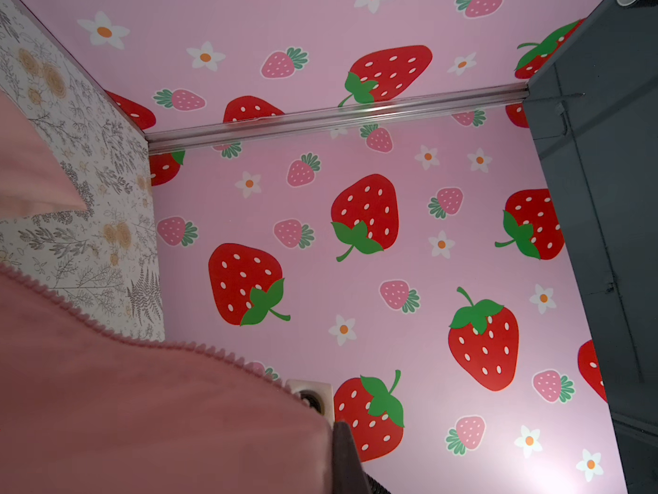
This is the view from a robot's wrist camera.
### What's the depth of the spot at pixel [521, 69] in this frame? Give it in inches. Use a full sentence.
In this image, the depth of the spot at pixel [521, 69] is roughly 30.5 inches.

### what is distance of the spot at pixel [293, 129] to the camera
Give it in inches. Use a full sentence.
The estimated depth of the spot at pixel [293, 129] from the camera is 30.9 inches.

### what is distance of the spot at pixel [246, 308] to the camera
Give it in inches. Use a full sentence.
Along the camera's viewing axis, the spot at pixel [246, 308] is 28.0 inches out.

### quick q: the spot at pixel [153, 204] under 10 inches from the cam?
no

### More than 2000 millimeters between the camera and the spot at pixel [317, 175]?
no

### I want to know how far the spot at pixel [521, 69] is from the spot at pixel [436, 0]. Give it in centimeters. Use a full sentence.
The straight-line distance between the spot at pixel [521, 69] and the spot at pixel [436, 0] is 35.7 centimeters.

